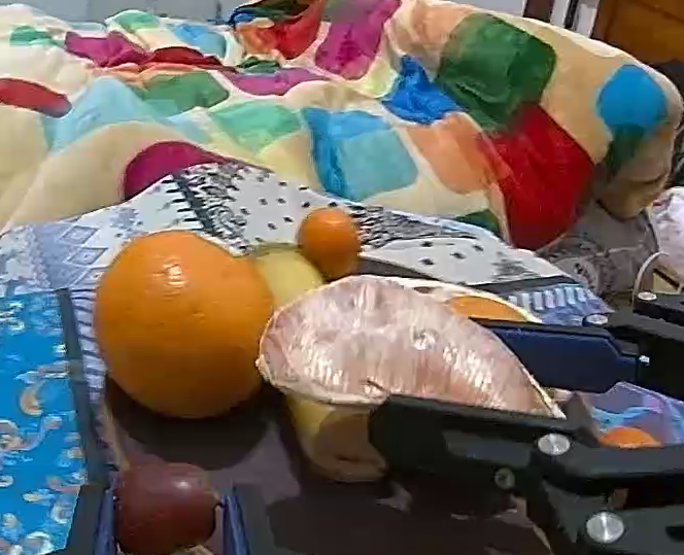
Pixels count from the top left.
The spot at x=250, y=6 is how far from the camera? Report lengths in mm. 1144 millimetres from the camera.
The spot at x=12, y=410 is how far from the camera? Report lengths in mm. 208 millimetres from the camera.
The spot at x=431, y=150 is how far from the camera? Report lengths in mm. 648 millimetres from the camera.
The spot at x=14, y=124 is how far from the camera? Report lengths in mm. 472 millimetres from the camera.
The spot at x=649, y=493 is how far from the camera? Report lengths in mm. 106 millimetres from the camera.
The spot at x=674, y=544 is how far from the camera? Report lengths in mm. 86 millimetres from the camera.
